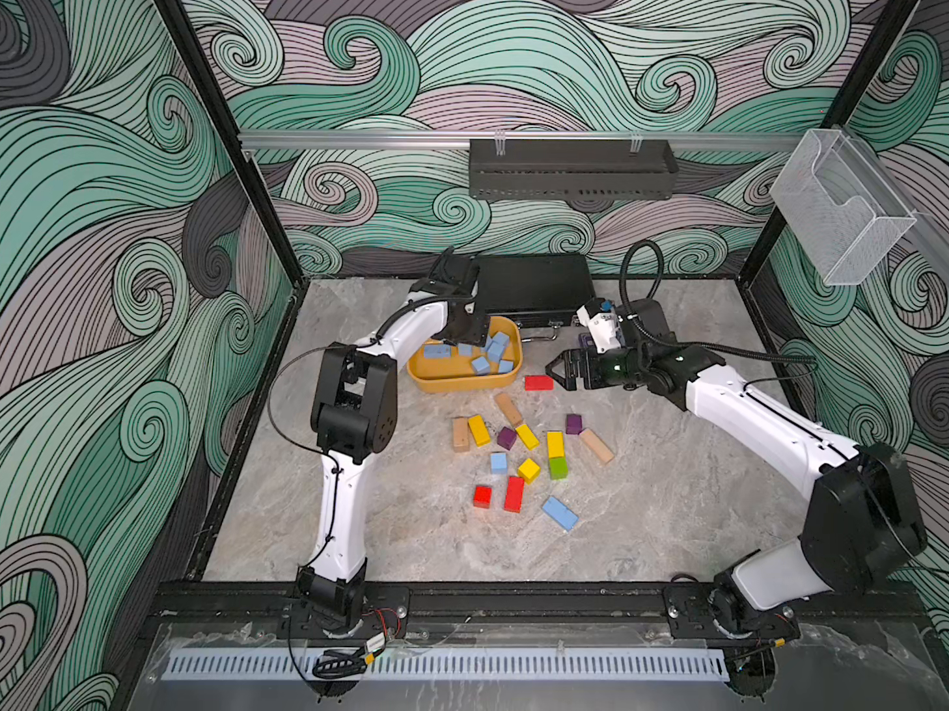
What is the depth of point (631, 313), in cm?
65.7
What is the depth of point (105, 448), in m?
0.679
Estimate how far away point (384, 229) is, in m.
1.172
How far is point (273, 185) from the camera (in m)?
1.073
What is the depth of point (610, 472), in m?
0.904
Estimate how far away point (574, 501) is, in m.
0.869
